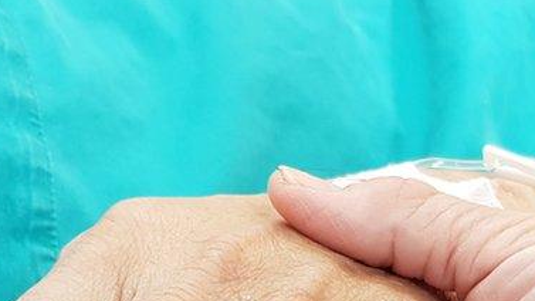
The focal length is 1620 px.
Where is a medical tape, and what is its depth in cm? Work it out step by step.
Pixel: (443, 186)
Endpoints: (332, 179), (498, 198)
Span in pixels = √((498 - 332)² + (198 - 179)²) = 167 px
Actual span ≈ 3.8 cm
Distance = focal length · actual span / span in pixels = 1620 · 3.8 / 167 = 36.9 cm
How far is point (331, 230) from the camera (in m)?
0.332
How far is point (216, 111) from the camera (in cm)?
38.1
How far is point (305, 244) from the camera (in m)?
0.335
